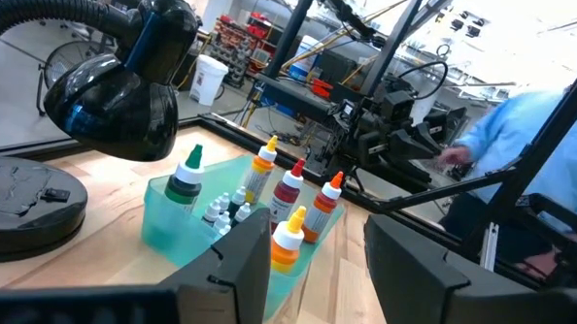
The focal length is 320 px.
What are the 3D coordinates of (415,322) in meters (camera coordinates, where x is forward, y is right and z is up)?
(0.073, 0.030, -0.038)

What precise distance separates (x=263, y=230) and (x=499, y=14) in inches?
171.86

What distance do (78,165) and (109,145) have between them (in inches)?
5.48

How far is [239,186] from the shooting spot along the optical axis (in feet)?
1.75

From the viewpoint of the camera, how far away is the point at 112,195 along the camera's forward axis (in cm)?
39.4

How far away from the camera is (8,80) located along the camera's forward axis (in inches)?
79.49

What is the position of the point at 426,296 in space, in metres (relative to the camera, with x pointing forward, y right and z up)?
(0.068, 0.031, -0.030)

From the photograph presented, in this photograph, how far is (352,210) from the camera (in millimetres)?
676

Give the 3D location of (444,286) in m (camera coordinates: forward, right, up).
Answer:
(0.062, 0.031, -0.025)

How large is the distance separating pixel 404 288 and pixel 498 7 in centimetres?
436.3

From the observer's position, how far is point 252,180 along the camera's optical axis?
495 mm

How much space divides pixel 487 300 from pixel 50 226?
1.142 feet

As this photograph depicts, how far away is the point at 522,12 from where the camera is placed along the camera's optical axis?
3333 millimetres

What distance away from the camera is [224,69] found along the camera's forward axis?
333.9 centimetres

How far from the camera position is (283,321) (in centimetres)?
33.1

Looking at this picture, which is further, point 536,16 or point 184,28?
point 536,16

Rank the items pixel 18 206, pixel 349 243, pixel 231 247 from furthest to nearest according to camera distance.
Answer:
pixel 349 243 → pixel 18 206 → pixel 231 247

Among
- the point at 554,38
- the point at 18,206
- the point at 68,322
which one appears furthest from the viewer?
the point at 554,38

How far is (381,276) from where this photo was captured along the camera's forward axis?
91 mm

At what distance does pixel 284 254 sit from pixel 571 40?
14.287ft

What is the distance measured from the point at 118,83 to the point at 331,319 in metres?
0.34

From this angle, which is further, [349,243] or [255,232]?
[349,243]
